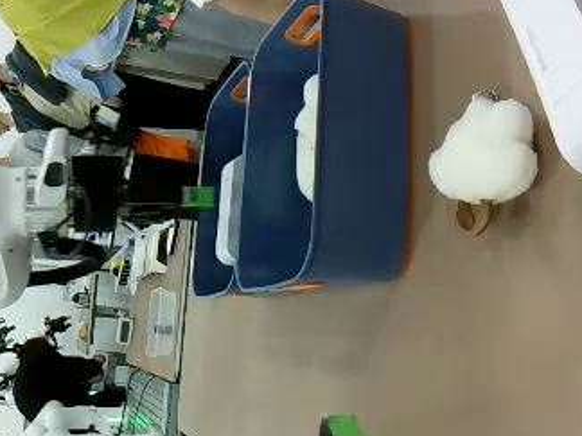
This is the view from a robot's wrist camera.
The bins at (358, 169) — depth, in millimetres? 541 mm
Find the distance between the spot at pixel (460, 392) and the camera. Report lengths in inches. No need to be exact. 18 in
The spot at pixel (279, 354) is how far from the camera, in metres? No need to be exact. 0.83 m
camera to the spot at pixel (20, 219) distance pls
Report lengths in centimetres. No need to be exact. 66 cm
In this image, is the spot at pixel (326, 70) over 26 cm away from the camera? yes
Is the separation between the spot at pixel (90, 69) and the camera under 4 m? yes
